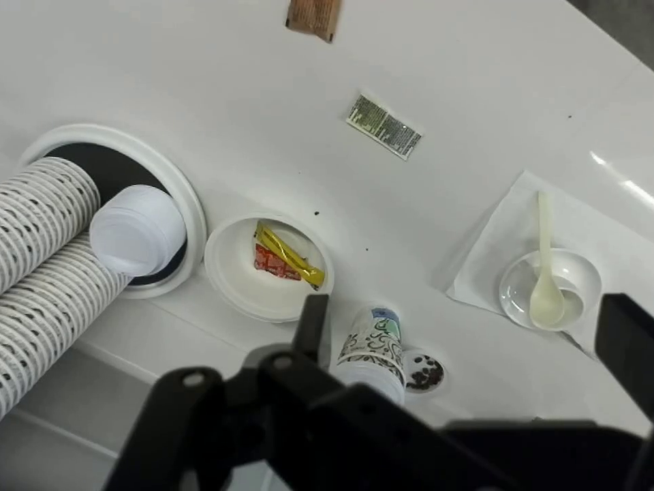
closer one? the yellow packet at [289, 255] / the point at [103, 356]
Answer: That would be the yellow packet at [289, 255].
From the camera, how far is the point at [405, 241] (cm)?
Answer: I'd estimate 60 centimeters.
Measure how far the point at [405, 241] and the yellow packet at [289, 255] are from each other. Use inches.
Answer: My estimate is 6 inches.
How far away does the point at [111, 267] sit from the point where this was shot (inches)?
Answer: Roughly 23 inches.
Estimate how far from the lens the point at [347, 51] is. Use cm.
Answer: Approximately 51 centimeters.
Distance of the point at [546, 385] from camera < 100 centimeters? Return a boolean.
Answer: True
